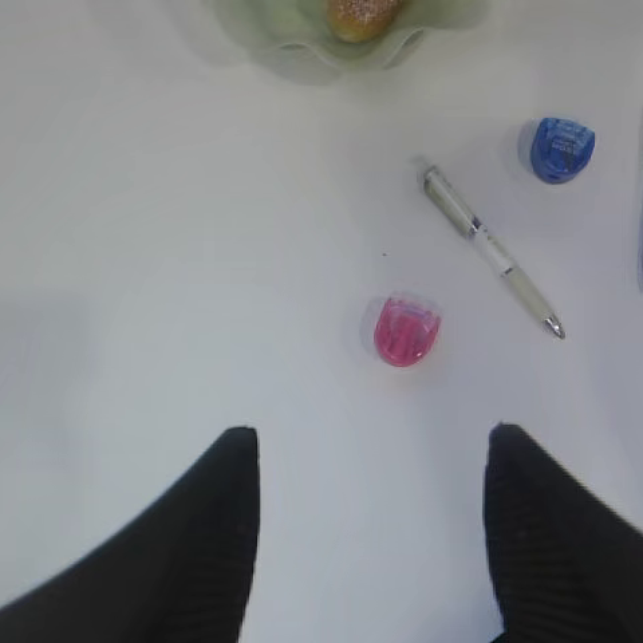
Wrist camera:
How far should the jaws open to grab the pink sharpener at (407,327)? A rough figure will do. Tell me briefly.
Answer: The pink sharpener at (407,327) measures 36 mm across.
How far is the pink sharpener at (407,327) from where the picture was taken? A rough figure will do. Tell me briefly.
Answer: The pink sharpener at (407,327) has a depth from the camera of 407 mm.
